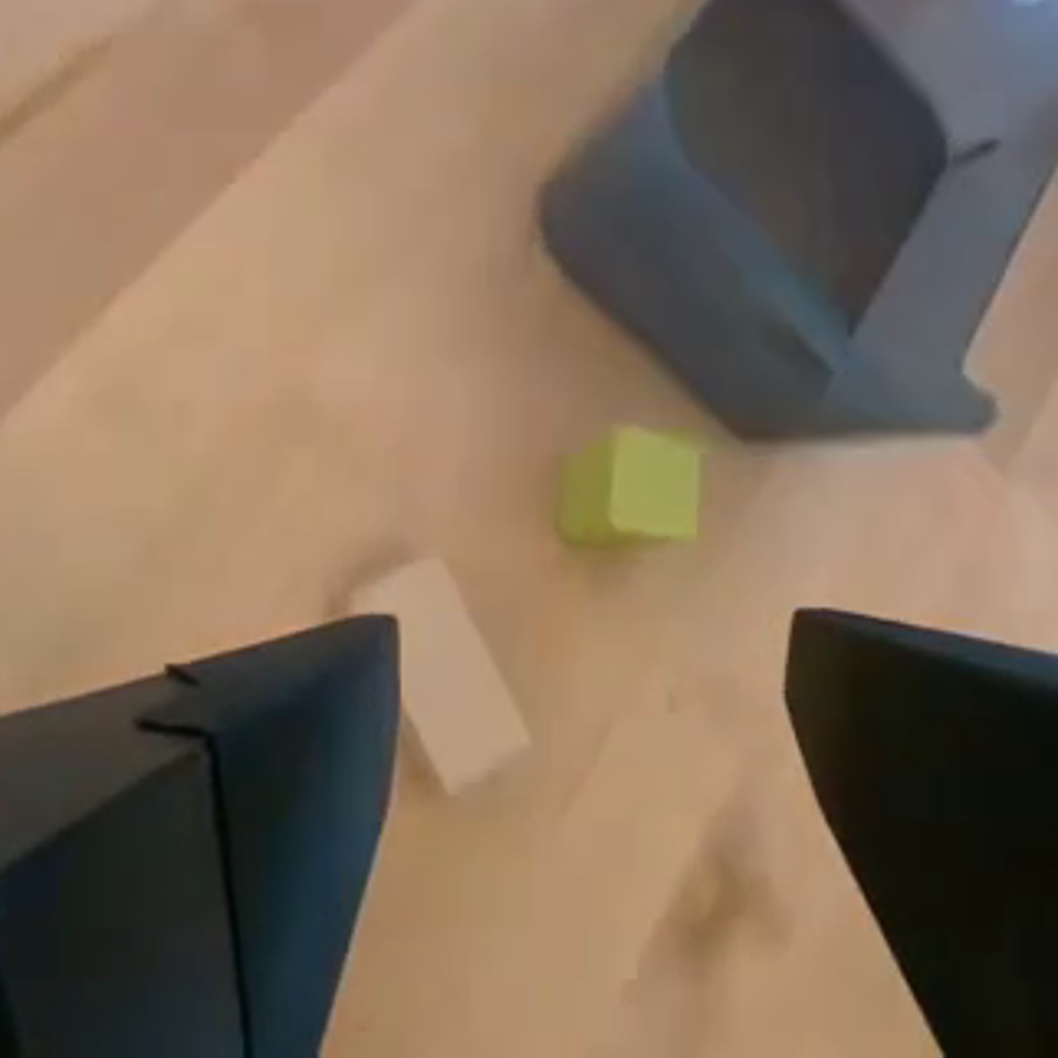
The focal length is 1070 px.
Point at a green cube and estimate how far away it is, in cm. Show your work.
Location: (635, 491)
Endpoints: (560, 486), (701, 486)
Size in the image = 701 - 560 = 141 px
Physical size ~ 4.2 cm
Depth = focal length * physical size / size in the image = 1070 * 4.2 / 141 = 31.9 cm
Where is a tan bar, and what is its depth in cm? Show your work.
Location: (441, 675)
Endpoints: (388, 572), (489, 775)
Size in the image = sqrt((489 - 388)**2 + (775 - 572)**2) = 227 px
Physical size ~ 6.4 cm
Depth = focal length * physical size / size in the image = 1070 * 6.4 / 227 = 30.2 cm
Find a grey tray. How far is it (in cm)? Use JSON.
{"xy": [826, 188], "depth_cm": 39.6}
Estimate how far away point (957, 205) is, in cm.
40.8
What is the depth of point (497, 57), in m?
0.339
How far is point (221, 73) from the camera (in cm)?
29.5
